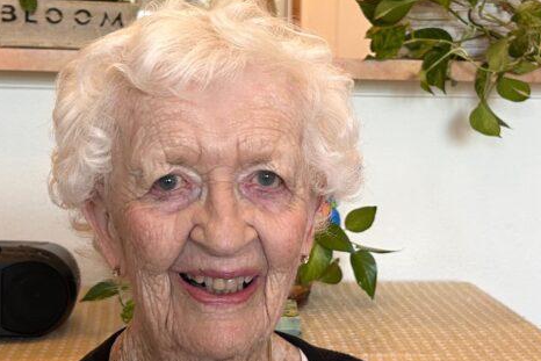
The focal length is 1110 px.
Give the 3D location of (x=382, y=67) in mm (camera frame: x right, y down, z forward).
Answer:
(191, -191, 1922)

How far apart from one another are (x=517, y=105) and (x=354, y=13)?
7.50 ft

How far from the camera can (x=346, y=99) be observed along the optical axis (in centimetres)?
100

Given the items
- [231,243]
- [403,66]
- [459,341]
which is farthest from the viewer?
[403,66]

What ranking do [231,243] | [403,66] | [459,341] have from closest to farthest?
[231,243] < [459,341] < [403,66]

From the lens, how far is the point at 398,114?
6.67 ft

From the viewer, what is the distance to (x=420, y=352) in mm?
1557

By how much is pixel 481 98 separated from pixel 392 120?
18 cm

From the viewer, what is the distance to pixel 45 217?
6.37ft

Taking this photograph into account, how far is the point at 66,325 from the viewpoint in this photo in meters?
1.71

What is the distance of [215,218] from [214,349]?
0.11 m

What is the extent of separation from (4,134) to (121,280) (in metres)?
1.01

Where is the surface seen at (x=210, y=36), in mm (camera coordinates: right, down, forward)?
(-48, -116, 905)

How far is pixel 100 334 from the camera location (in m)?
1.66

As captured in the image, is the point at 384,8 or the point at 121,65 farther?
the point at 384,8

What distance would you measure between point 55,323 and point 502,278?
0.91 m

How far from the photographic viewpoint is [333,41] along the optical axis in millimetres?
4281

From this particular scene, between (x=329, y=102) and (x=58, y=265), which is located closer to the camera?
(x=329, y=102)

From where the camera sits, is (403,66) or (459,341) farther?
(403,66)

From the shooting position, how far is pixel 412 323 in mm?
1728

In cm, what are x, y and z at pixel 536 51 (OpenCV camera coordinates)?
(45, -22, 193)

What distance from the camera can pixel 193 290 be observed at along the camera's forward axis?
2.96ft

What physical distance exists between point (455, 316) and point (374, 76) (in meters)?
0.44
